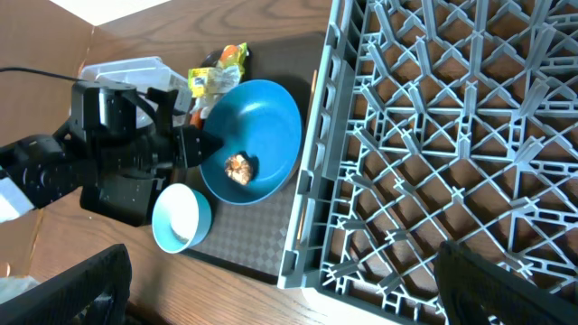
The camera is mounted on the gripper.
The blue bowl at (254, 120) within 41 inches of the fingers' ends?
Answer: Yes.
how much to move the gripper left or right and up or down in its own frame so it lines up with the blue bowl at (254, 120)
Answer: Left by 2.3 inches and down by 3.1 inches.
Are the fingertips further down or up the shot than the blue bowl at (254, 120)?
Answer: Down.
